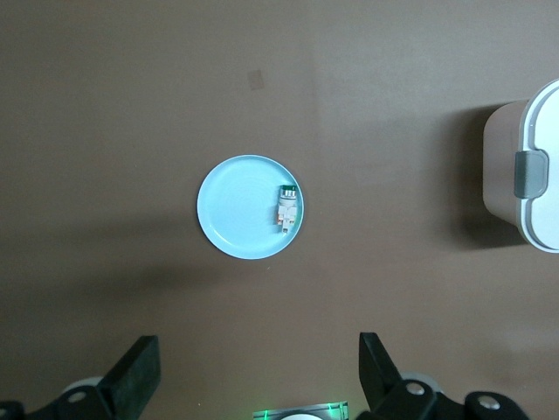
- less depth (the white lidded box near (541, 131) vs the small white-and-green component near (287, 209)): The white lidded box
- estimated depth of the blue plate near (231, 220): 23.7 in
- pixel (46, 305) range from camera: 24.7 in
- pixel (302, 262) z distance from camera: 24.5 in
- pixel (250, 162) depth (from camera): 22.8 in
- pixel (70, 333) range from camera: 25.3 in
